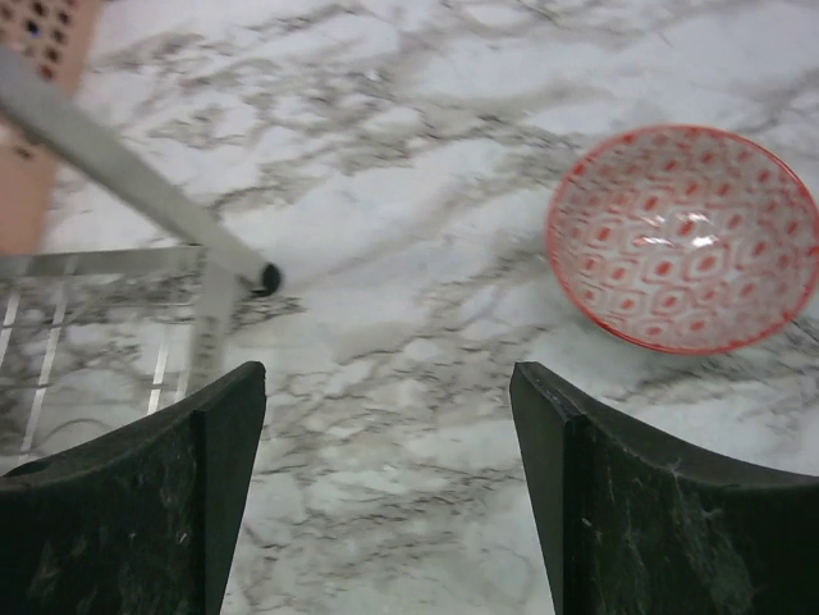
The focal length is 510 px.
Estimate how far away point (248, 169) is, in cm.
37.2
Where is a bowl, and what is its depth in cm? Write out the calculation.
Pixel: (683, 229)
Edge pixels: (682, 126), (682, 352)
Size in the image = 352 − 126 = 226 px
True size ≈ 11.2 cm
Depth = focal length × true size / size in the image = 510 × 11.2 / 226 = 25.3 cm
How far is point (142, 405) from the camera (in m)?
0.330
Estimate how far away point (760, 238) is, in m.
0.248
